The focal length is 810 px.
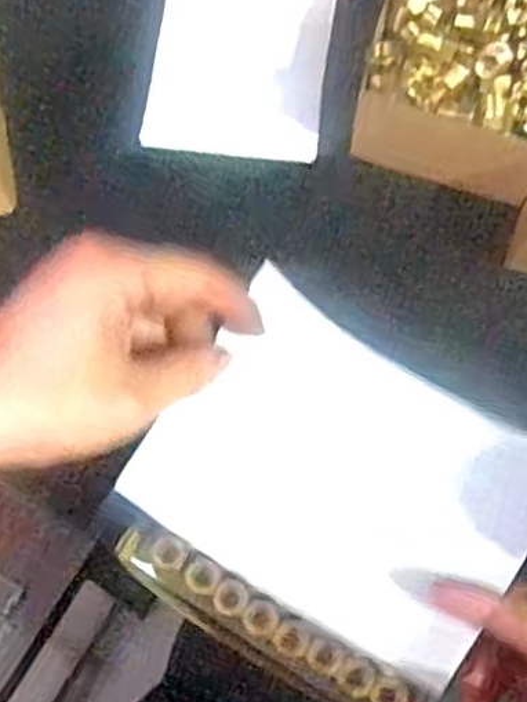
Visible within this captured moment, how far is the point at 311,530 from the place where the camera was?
32.2 cm

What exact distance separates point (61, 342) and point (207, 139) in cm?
28.6

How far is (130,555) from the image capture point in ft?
1.293

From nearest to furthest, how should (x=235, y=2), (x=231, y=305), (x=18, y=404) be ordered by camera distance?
1. (x=18, y=404)
2. (x=231, y=305)
3. (x=235, y=2)

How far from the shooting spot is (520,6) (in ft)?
1.595

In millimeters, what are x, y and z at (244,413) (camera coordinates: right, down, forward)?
(-8, 26, 329)

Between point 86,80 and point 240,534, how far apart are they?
16.57 inches

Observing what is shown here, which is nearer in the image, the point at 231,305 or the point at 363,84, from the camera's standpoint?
the point at 231,305

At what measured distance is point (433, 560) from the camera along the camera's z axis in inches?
12.36

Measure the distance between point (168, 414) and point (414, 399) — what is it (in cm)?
10.2

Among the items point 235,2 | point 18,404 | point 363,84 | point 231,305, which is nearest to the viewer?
point 18,404

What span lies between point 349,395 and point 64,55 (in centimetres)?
40.0

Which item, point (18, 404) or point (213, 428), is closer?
point (18, 404)

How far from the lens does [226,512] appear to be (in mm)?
319

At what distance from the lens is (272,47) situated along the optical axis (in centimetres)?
56.3

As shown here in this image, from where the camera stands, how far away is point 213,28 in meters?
0.570

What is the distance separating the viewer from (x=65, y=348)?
0.279 metres

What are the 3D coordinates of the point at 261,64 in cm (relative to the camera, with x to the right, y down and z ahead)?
(-0.2, -18.5, 55.5)

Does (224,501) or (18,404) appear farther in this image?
(224,501)

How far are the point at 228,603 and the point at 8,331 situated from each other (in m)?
0.173

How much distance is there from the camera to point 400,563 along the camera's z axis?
0.315 meters

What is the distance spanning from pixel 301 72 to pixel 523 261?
189 millimetres

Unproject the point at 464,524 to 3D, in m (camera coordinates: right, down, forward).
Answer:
(0.079, 0.069, 0.318)
